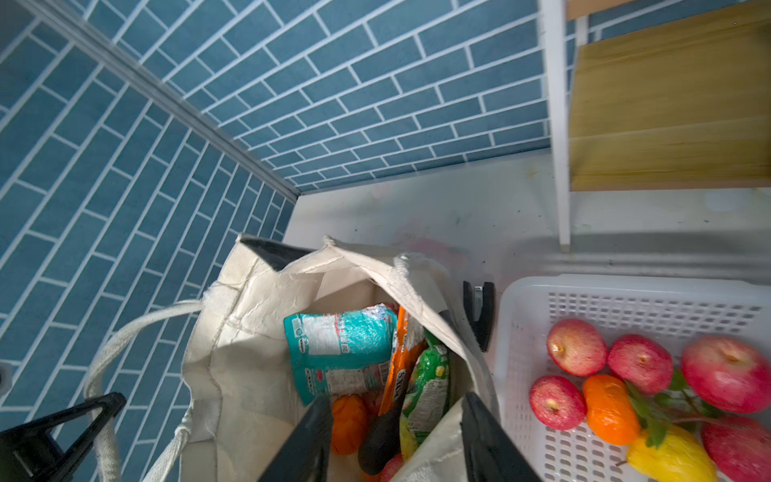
(1) Making a two-panel strip of the orange fruit at <611, 417> and the orange packet at <408, 345> arranged as they are in the photo, which panel goes on the left, the orange fruit at <611, 417> or the orange packet at <408, 345>?
Solution: The orange packet
(2) With the camera turning rightward, would whatever is at the centre of the current view leave the shot earlier or later than the white basket at <667, 308>?
Solution: Earlier
(3) Would a hand coming straight in from the left edge of the frame pass the orange fruit at <611, 417>'s horizontal position before reaching the teal packet at <338, 345>'s?
Solution: No
(4) If this image were split down the middle into two tiles, which tile would lack the part of the white basket at <667, 308>, left or right?
Solution: Left
